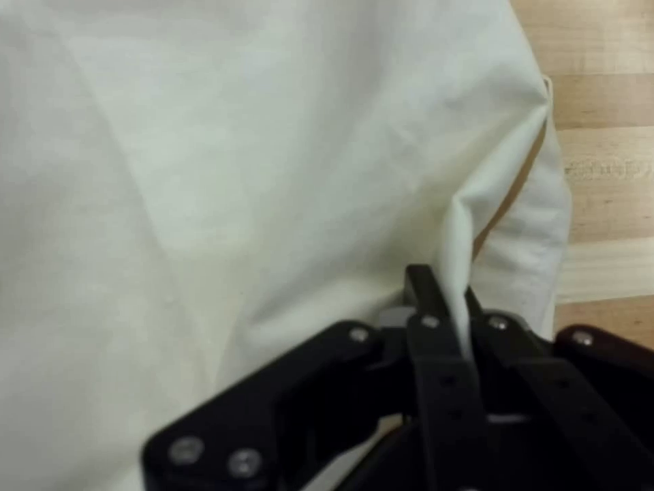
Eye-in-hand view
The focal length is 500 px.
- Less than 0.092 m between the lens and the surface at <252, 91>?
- nope
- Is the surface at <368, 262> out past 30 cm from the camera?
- nope
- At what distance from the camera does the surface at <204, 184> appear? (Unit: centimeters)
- Maybe 19.7 cm.
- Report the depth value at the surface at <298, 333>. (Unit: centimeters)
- Approximately 17.7 cm.
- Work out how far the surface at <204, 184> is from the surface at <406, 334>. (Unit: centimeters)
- My estimate is 11.0 cm.
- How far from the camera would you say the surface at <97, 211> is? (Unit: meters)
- 0.191 m from the camera.
